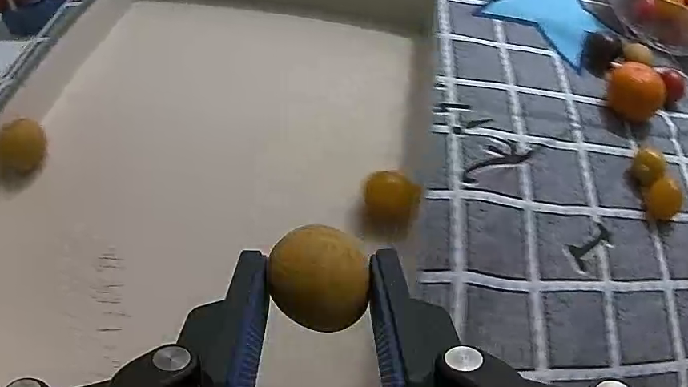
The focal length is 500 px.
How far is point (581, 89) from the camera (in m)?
0.285
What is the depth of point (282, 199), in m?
0.223
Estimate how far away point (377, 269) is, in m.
0.111
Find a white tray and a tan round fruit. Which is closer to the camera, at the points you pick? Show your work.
White tray: at (218, 105), depth: about 26.1 cm
Tan round fruit: at (315, 275), depth: about 10.7 cm
Compare the depths: 10.7 < 26.1
Closer to the camera: tan round fruit
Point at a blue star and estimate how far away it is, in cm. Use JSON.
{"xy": [552, 7], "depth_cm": 34.5}
